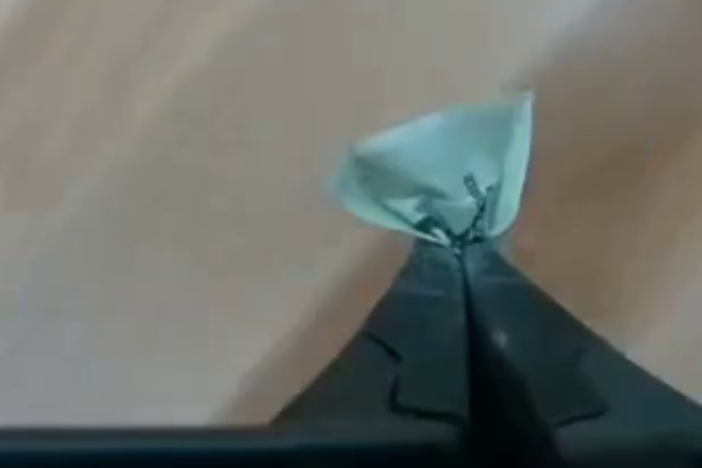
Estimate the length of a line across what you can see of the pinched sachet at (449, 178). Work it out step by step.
Physical size ≈ 3.3 cm
Edges: (343, 204), (528, 160)
Apparent size = √((528 − 343)² + (204 − 160)²) = 190 px
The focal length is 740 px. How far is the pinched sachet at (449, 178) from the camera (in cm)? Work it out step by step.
Depth = focal length × physical size / apparent size = 740 × 3.3 / 190 = 12.9 cm
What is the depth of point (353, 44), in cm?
12.7
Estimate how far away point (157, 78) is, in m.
0.127
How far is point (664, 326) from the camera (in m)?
0.131
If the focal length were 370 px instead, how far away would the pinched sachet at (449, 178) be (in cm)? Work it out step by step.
Depth = focal length × physical size / apparent size = 370 × 3.3 / 190 = 6.4 cm
